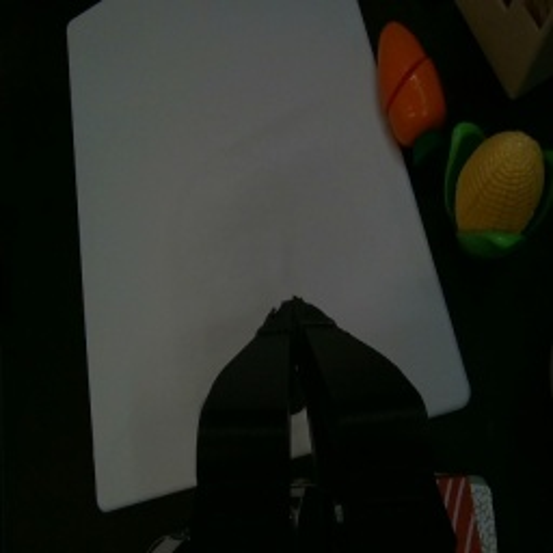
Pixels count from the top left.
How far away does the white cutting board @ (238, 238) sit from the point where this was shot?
It's roughly 26.8 cm from the lens.

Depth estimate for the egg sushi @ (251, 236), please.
This photo doesn't show any egg sushi.

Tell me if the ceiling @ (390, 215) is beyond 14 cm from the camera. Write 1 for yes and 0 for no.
I don't see the ceiling anywhere in the frame.

